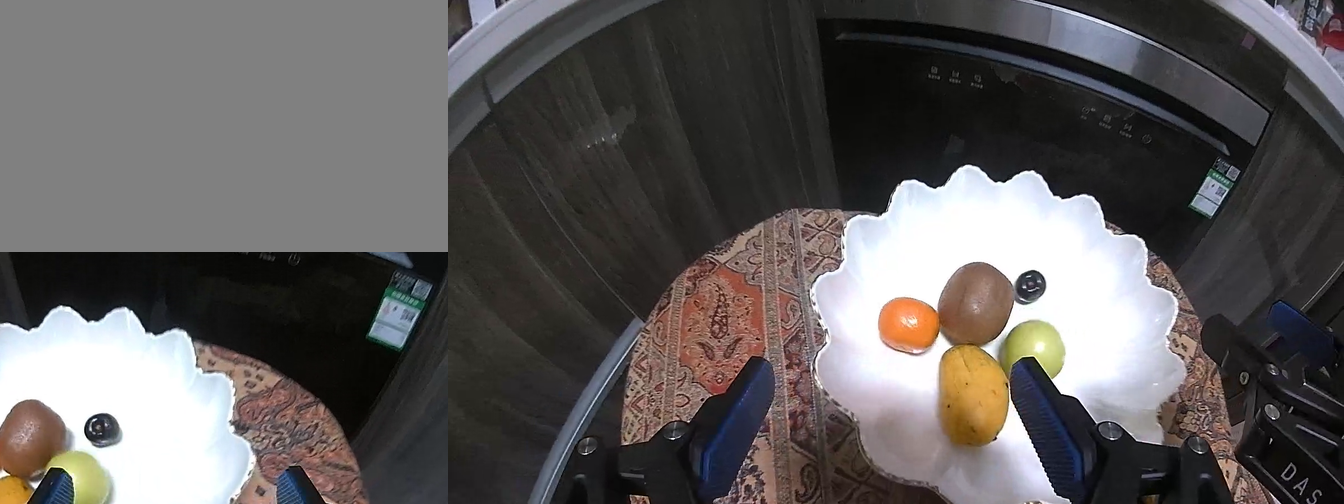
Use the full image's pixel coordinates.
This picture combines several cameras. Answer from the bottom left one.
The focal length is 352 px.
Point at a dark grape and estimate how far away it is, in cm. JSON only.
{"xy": [102, 428], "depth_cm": 28.7}
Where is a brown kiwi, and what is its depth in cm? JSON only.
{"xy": [30, 437], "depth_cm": 24.8}
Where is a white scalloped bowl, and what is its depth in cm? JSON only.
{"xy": [170, 499], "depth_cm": 25.9}
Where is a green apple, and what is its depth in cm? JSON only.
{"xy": [85, 479], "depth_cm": 23.8}
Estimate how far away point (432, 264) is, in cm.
24.9
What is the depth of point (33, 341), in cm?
31.9
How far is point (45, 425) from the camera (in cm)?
25.4
